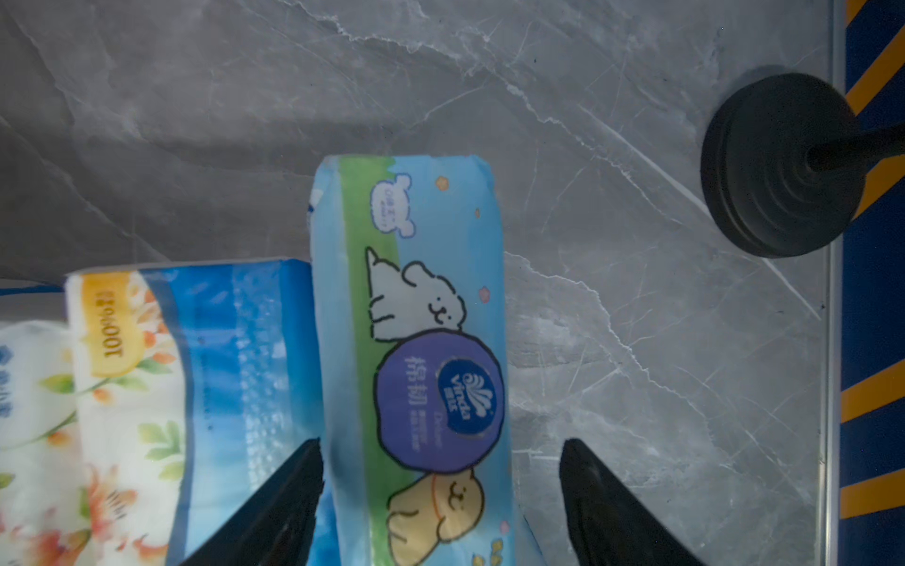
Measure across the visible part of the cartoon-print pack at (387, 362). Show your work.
Actual size ≈ 5.6 cm
Edge pixels: (322, 365), (504, 358)
Size in the image = √((504 - 322)² + (365 - 358)²) = 182 px
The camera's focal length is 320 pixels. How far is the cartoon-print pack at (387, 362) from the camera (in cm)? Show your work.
Depth = focal length × actual size / size in the image = 320 × 5.6 / 182 = 9.8 cm
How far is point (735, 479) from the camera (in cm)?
22.5
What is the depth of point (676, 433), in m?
0.22
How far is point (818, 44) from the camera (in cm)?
22.6
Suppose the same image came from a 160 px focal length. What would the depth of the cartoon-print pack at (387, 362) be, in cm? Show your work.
Depth = focal length × actual size / size in the image = 160 × 5.6 / 182 = 4.9 cm
